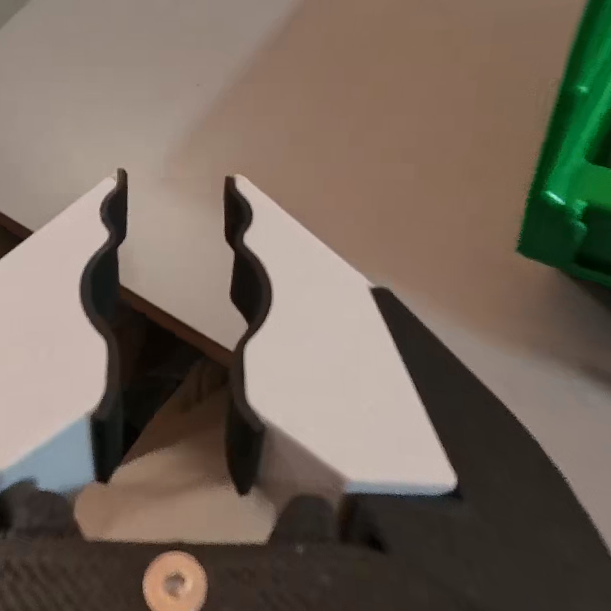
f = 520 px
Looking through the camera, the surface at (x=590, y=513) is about sixteen centimetres away.
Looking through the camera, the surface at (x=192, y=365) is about twenty-eight centimetres away.
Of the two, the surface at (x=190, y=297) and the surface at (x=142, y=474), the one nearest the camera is the surface at (x=190, y=297).
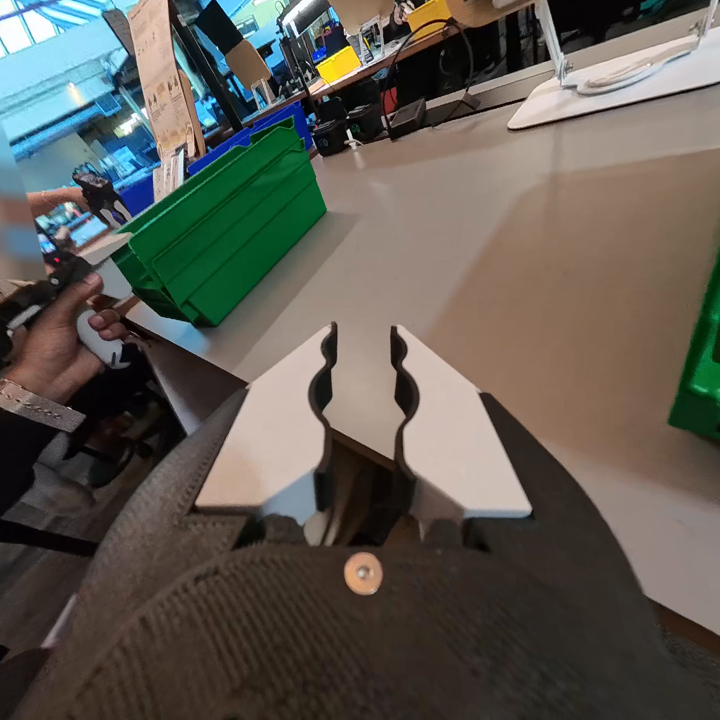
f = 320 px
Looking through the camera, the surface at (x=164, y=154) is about one hundred sixteen centimetres away.
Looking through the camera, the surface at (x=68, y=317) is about thirty-five centimetres away.
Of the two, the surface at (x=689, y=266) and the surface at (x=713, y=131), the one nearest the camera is the surface at (x=689, y=266).
